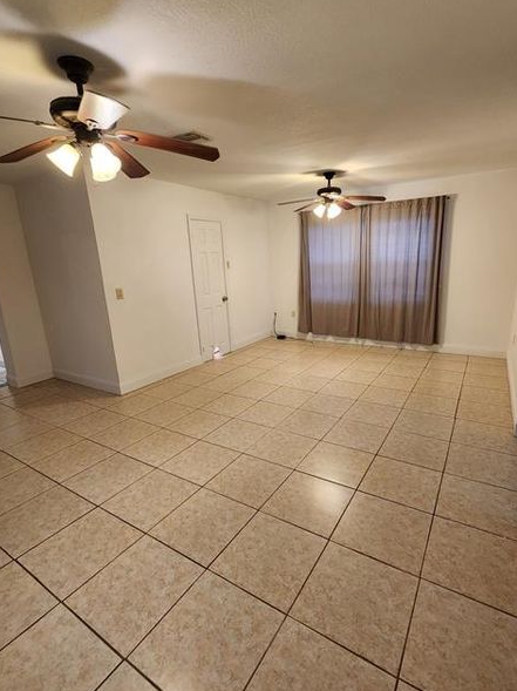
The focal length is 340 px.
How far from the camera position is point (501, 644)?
4.26 feet

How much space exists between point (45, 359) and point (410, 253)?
5.31m

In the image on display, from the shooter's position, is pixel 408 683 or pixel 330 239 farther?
pixel 330 239

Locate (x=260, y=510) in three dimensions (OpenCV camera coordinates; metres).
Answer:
(0.02, 1.03, 2.10)

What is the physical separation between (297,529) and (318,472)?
0.56 metres

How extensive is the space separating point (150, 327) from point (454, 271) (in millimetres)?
4190

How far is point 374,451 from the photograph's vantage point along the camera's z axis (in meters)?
2.65

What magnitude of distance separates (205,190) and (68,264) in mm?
2082

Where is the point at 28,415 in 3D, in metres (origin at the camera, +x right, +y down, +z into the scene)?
(-2.37, 0.74, 3.63)

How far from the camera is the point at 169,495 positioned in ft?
7.54

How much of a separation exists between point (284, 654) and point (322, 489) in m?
1.01

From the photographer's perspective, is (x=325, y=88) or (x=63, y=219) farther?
(x=63, y=219)

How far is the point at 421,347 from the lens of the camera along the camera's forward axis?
5172 millimetres

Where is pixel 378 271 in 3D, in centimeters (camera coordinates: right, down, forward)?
(185, -112, 519)

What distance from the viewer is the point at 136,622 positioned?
1506 millimetres

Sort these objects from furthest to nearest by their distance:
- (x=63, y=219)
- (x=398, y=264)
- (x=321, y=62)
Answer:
(x=398, y=264)
(x=63, y=219)
(x=321, y=62)

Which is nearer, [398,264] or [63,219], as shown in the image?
[63,219]

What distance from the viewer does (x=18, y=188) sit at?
425 centimetres

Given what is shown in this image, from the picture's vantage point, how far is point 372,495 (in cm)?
217

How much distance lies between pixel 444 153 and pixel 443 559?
11.8 ft

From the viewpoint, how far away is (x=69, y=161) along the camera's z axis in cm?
210

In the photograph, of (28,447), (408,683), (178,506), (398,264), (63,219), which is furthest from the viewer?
(398,264)

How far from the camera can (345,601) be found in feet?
5.00
